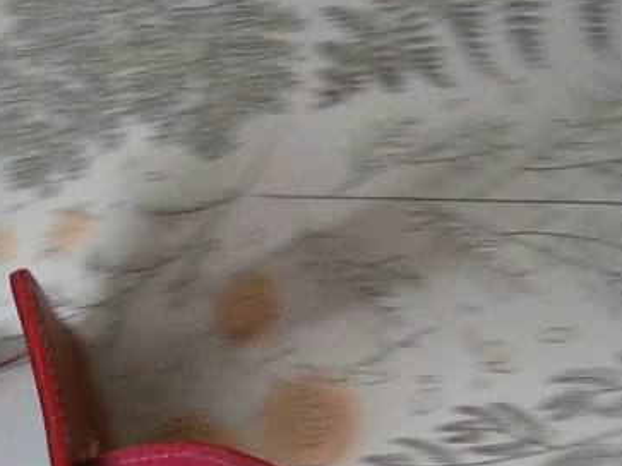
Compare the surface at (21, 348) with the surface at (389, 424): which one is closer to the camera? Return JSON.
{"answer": "surface at (389, 424)"}
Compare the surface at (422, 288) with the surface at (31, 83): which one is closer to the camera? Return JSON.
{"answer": "surface at (422, 288)"}
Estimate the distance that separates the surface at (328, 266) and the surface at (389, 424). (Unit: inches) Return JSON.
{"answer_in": 1.9}
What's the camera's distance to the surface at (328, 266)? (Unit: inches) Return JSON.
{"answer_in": 7.8}
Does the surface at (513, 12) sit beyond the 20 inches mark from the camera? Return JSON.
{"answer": false}
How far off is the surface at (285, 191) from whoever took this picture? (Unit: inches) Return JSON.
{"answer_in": 8.1}
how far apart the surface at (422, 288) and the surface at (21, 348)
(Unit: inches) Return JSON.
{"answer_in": 5.2}
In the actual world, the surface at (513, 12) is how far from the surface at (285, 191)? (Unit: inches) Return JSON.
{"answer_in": 3.3}
